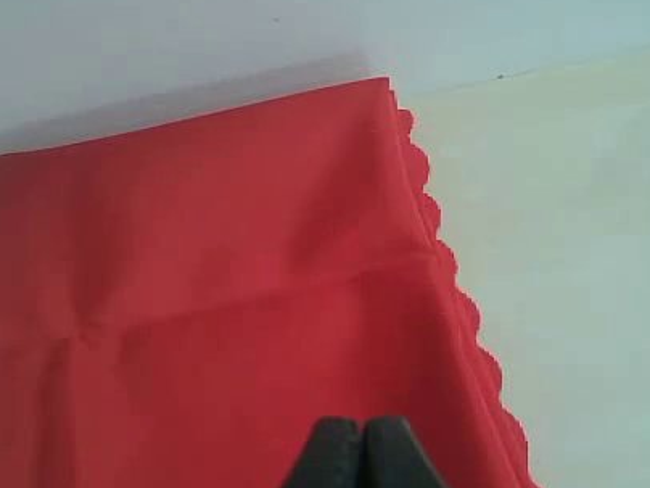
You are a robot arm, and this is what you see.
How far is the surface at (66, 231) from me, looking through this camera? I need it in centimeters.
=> roughly 45.9 centimeters
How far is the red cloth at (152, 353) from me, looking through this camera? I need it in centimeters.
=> roughly 42.1 centimeters
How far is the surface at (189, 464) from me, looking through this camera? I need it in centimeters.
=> roughly 38.3 centimeters
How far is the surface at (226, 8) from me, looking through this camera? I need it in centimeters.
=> roughly 46.3 centimeters
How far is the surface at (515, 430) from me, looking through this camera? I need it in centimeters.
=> roughly 38.2 centimeters
